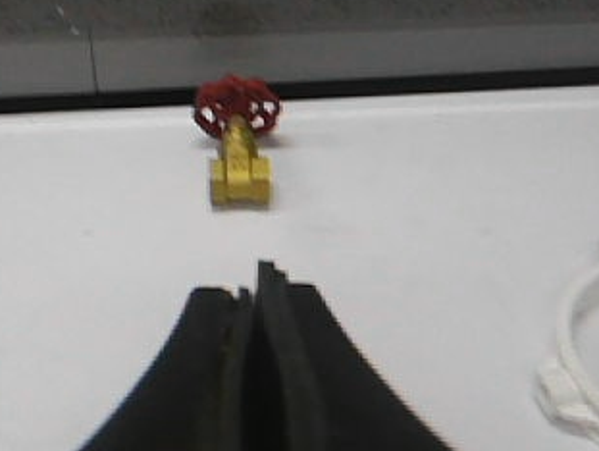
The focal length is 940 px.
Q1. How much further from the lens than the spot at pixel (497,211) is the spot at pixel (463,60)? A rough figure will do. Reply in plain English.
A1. Estimated 8 centimetres.

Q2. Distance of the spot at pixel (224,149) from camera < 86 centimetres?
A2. Yes.

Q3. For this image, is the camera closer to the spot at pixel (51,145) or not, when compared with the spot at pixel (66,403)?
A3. No.

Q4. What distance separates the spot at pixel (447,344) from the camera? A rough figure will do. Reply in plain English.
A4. Close to 45 centimetres.

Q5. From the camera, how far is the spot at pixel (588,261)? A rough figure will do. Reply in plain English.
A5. The camera is 50 centimetres from the spot at pixel (588,261).

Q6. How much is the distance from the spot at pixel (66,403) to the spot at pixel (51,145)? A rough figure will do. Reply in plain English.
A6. My estimate is 20 centimetres.

